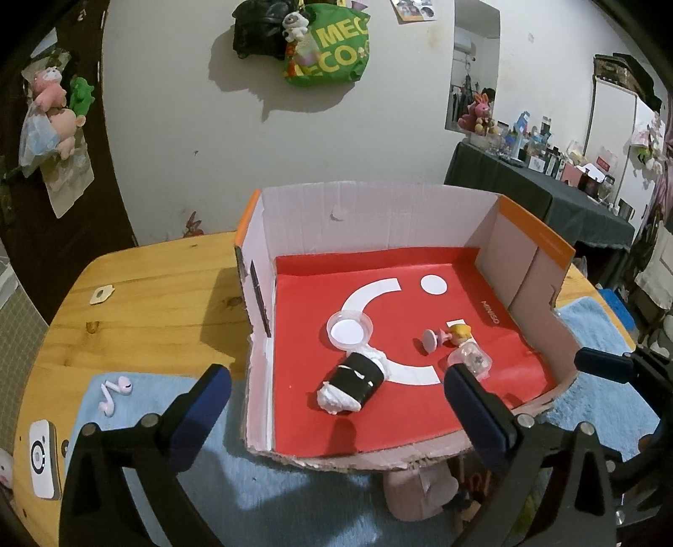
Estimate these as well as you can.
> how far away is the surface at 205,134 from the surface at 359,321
1.201 metres
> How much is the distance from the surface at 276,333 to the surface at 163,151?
1.281 metres
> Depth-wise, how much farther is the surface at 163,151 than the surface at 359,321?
0.672 metres
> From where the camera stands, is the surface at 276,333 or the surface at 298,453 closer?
the surface at 298,453
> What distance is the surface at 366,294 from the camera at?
0.276 metres
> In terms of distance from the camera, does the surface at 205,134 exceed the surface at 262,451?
yes
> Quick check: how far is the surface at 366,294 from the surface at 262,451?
0.193 metres
